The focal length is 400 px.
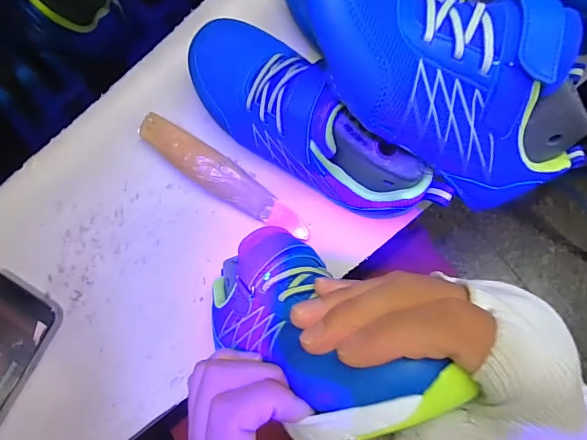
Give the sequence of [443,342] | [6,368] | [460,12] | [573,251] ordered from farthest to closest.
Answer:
[573,251] > [6,368] > [460,12] > [443,342]

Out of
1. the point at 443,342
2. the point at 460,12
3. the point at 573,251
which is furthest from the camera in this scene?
the point at 573,251

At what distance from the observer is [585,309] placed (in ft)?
3.46

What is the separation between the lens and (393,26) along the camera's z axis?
224 millimetres

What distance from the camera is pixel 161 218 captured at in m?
0.35

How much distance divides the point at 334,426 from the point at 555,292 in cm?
107.8

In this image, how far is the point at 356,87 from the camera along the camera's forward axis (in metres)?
0.23

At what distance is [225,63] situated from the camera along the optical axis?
12.26 inches

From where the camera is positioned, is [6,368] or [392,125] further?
[6,368]

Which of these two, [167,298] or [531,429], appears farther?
[167,298]

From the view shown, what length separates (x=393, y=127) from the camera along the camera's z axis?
0.796 ft

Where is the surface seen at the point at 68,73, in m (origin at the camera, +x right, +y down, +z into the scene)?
(-0.228, -0.147, 0.398)

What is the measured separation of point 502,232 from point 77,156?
1.00 metres

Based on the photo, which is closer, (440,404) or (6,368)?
(440,404)

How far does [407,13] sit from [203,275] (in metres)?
0.24

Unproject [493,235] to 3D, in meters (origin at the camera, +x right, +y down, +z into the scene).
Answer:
(0.492, 0.041, 1.050)

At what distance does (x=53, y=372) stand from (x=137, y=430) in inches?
3.62

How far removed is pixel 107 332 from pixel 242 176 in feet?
0.60

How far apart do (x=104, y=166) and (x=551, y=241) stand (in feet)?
3.55

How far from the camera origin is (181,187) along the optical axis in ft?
1.15

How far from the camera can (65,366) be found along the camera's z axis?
33.5cm

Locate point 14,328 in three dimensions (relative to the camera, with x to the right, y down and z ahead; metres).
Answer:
(-0.245, 0.095, 0.326)

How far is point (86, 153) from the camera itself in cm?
35.0
